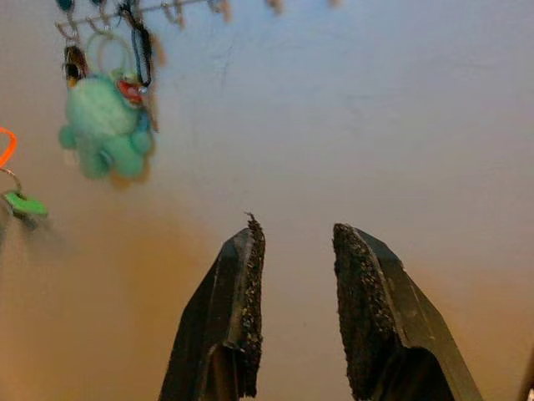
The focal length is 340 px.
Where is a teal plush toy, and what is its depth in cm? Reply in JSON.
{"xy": [108, 133], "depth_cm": 30.2}
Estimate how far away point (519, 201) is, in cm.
21.7
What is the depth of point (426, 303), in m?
0.074
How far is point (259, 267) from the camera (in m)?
0.091
